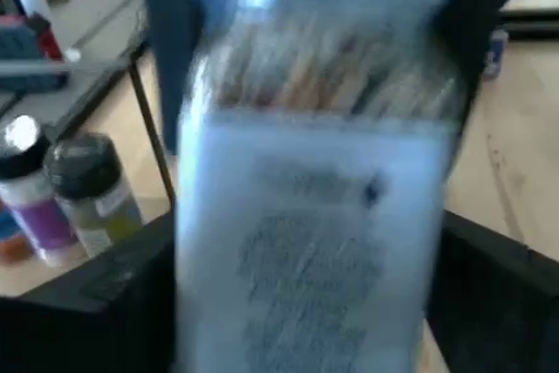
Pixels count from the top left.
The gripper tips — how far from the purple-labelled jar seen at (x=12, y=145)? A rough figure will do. Approximately 9 inches.
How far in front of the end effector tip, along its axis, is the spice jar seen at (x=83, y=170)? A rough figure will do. Approximately 5 inches.
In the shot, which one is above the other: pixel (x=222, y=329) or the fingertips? The fingertips.
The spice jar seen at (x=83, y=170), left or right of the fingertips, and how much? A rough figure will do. Left by 4 inches.
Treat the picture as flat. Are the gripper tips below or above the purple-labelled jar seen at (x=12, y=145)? Below.
